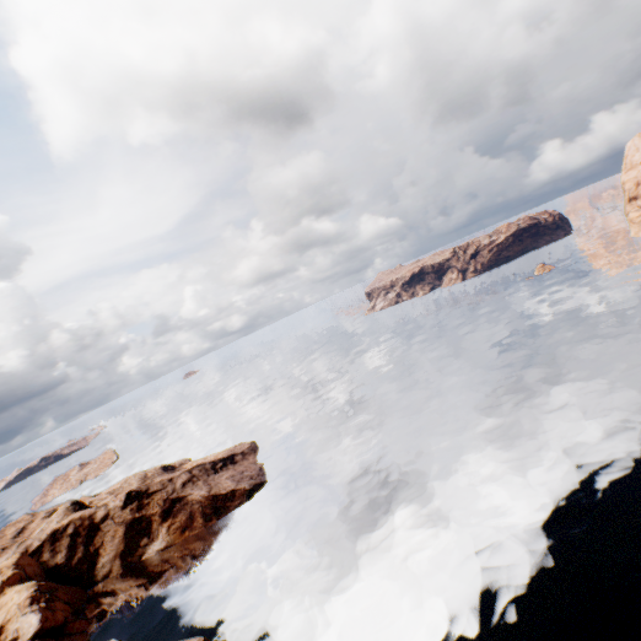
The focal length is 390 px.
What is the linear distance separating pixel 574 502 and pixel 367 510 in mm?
23047

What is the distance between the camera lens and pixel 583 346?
6283cm

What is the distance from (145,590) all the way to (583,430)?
197ft

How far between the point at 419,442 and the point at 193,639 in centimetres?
3546

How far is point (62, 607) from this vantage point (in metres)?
53.0

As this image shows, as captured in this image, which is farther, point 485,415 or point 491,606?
point 485,415

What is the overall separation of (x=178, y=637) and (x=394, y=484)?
28.9 metres

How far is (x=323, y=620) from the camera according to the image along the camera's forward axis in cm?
3641

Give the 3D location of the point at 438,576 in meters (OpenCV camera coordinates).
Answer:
(10.72, 23.08, 34.95)

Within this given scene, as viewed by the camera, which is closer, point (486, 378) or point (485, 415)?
point (485, 415)

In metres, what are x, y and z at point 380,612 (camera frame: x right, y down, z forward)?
(5.31, 25.67, 34.44)

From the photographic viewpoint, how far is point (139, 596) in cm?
5418

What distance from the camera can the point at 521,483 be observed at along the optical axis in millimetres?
40842

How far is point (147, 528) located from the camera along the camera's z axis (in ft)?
212

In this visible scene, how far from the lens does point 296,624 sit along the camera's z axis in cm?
3750

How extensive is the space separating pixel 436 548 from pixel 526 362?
1609 inches

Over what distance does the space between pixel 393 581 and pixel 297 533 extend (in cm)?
1739

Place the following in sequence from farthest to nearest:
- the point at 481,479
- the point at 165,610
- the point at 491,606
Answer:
1. the point at 165,610
2. the point at 481,479
3. the point at 491,606

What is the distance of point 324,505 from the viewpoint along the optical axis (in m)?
54.2

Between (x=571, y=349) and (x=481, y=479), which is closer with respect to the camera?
(x=481, y=479)

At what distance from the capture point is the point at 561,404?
50.7 metres

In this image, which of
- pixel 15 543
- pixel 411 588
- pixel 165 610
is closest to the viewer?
pixel 411 588

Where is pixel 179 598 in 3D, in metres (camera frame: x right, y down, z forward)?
(-17.11, 34.32, 49.57)
